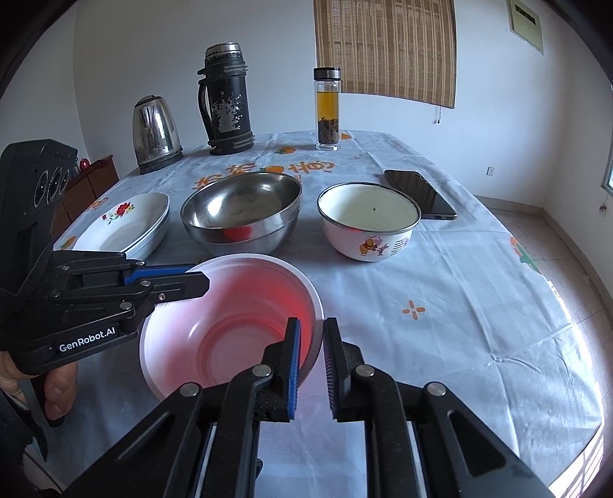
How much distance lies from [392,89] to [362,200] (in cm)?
182.7

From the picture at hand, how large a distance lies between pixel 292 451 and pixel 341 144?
2.188 feet

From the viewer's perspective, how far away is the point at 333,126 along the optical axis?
19.97 inches

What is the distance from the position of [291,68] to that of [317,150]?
141.5 cm

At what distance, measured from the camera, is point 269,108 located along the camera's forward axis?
1.53m

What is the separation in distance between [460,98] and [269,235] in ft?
7.38

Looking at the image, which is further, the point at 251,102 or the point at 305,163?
the point at 251,102

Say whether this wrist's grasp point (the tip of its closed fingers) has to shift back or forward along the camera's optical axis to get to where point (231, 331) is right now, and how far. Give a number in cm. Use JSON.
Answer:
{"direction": "forward", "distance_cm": 3.6}

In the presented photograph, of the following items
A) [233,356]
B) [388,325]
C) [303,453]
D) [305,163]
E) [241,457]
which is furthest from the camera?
[305,163]

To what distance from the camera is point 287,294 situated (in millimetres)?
153

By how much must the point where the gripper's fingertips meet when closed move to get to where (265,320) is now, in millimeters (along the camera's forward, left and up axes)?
(38, 33, -5)

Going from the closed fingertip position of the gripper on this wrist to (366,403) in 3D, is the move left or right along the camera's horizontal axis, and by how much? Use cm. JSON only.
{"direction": "right", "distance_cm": 1.7}

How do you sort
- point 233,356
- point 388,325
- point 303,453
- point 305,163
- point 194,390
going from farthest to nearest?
point 305,163 > point 388,325 > point 233,356 > point 303,453 > point 194,390

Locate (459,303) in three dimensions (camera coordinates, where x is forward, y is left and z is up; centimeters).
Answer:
(19.0, -14.4, -3.8)

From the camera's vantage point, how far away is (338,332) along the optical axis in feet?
0.34

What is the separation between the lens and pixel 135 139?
1.666 ft

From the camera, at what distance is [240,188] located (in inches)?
10.63

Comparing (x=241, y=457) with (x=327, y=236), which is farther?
(x=327, y=236)

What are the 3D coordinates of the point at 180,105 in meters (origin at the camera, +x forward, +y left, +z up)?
(1.429, 1.084, 1.335)

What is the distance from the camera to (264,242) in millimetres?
205

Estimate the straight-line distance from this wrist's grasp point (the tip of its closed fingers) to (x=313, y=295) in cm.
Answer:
1.9

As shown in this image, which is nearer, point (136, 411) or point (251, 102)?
point (136, 411)

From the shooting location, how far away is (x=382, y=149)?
1.836ft

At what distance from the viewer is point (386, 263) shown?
0.766 ft

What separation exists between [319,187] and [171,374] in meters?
0.33

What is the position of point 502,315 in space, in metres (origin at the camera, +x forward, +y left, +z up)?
(0.172, -0.194, -0.052)

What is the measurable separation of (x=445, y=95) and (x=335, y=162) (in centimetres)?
185.3
